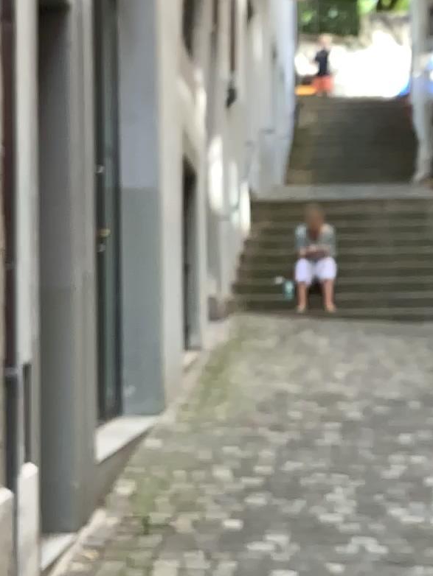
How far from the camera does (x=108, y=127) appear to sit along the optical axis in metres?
4.88

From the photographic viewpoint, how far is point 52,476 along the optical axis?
404 cm

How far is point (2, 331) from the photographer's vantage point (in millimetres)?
3331

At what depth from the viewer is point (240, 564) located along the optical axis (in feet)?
13.0
